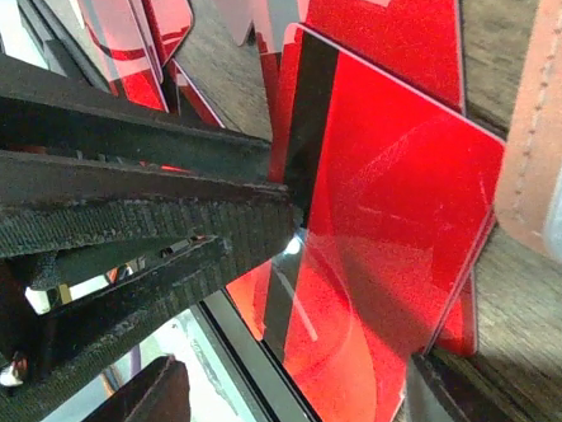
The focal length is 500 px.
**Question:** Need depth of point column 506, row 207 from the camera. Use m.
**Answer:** The camera is separated from point column 506, row 207 by 0.069m.

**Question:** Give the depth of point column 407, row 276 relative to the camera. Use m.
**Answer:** The camera sees point column 407, row 276 at a depth of 0.091m.

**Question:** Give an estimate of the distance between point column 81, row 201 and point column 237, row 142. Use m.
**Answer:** distance from point column 81, row 201 to point column 237, row 142 is roughly 0.043m

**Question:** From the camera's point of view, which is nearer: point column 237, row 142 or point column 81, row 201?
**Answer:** Comparing point column 237, row 142 with point column 81, row 201, the nearer to the camera is point column 81, row 201.

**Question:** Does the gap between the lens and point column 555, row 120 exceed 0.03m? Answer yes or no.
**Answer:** yes

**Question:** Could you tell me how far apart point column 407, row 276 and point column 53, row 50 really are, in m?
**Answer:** Point column 407, row 276 and point column 53, row 50 sit about 0.311m from each other.

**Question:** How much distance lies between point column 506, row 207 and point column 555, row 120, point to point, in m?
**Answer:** The distance from point column 506, row 207 to point column 555, row 120 is 0.014m.

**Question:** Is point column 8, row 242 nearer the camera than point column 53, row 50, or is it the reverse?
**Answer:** Comparing point column 8, row 242 with point column 53, row 50, the nearer to the camera is point column 8, row 242.

